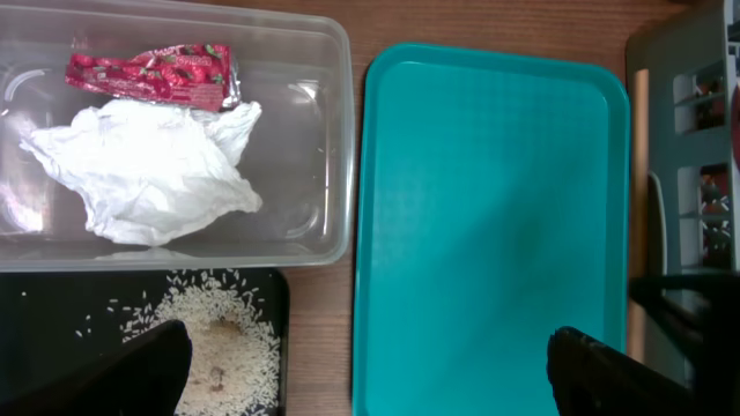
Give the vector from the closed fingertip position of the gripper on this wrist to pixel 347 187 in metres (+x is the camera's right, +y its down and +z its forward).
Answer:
(-0.017, -0.050, 0.190)

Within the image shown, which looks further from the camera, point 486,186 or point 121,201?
point 486,186

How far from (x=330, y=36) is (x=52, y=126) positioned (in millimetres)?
269

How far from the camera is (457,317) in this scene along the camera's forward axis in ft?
1.30

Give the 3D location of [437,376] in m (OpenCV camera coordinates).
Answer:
(0.070, 0.175, 0.391)

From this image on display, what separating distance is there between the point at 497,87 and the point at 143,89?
0.35m

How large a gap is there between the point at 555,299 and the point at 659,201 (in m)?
0.16

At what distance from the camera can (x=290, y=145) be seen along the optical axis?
1.228 ft

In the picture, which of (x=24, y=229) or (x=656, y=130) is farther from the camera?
(x=656, y=130)

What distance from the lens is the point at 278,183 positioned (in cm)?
37.2

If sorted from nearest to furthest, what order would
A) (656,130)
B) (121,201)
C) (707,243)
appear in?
(121,201), (707,243), (656,130)

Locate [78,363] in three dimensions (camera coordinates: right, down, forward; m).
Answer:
(-0.265, 0.140, 0.337)

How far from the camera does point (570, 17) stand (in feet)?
1.43

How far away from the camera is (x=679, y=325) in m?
0.26

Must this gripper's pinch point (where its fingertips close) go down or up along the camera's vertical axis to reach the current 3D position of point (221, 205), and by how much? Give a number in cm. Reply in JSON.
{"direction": "up", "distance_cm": 3.7}

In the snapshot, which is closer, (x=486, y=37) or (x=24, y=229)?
(x=24, y=229)

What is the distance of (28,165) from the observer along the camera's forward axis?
33.4cm

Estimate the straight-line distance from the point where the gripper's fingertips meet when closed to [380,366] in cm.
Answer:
31.4

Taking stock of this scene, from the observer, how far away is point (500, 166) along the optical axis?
0.41m

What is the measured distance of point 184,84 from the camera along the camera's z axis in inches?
12.76

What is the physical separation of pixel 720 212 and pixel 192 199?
49.2 centimetres

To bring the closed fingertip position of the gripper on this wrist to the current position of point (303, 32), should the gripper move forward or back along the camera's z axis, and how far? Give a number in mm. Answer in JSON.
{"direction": "forward", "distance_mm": 190}

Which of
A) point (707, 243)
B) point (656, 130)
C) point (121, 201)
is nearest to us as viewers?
point (121, 201)

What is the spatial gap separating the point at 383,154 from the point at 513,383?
0.932 ft

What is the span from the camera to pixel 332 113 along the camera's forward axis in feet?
1.24

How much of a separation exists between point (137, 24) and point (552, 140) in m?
0.41

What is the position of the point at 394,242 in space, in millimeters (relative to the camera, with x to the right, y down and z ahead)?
(25, 34, 389)
